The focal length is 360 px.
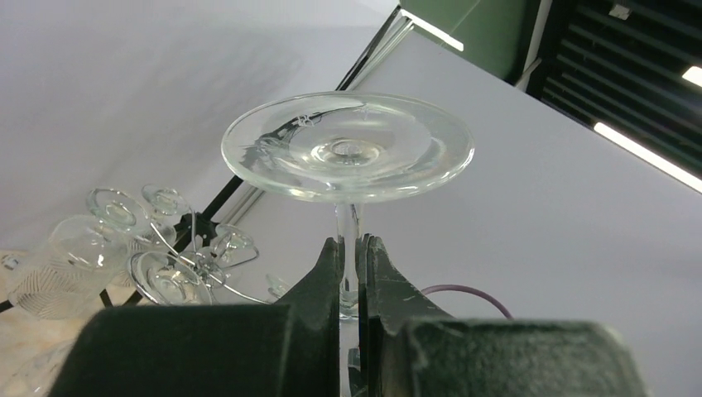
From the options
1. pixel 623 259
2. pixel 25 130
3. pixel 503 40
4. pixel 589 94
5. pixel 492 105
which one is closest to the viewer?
pixel 25 130

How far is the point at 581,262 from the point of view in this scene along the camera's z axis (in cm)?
73.9

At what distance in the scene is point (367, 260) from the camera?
0.116 meters

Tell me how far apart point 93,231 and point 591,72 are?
260.5 cm

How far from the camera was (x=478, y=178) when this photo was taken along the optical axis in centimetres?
84.1

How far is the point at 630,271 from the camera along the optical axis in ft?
2.326

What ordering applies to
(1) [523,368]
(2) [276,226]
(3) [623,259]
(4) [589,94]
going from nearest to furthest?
(1) [523,368], (3) [623,259], (2) [276,226], (4) [589,94]

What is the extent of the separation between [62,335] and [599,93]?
276.9cm

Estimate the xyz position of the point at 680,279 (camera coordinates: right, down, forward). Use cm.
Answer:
(62.5, 15.7, 68.2)

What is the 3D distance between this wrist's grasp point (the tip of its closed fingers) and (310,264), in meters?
0.804

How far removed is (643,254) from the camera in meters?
0.709

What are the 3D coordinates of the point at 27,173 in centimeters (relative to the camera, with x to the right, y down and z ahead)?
(-53.7, -4.1, 57.7)

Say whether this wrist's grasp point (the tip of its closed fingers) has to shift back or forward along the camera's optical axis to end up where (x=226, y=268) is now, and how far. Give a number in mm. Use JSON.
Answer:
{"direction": "forward", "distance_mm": 262}

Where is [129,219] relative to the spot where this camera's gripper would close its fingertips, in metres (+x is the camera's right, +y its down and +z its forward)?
(-0.210, 0.000, 0.179)

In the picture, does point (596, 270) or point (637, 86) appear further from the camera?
point (637, 86)

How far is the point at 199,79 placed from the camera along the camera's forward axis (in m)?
0.686

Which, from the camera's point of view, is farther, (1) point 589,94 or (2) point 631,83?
(1) point 589,94

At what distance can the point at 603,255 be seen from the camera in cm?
72.9

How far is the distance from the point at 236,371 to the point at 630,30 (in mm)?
2393

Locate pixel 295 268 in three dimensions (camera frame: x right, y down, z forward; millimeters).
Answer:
(-160, 183, 938)

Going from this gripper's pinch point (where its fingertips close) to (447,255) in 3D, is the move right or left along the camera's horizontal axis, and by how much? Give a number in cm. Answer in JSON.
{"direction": "right", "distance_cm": 20.8}

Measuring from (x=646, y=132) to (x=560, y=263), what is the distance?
2.097 meters

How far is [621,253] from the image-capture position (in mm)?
721

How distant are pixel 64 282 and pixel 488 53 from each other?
6.877 feet

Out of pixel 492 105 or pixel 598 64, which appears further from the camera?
pixel 598 64

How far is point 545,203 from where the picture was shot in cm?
78.5

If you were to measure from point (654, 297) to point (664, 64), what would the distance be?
171.7cm
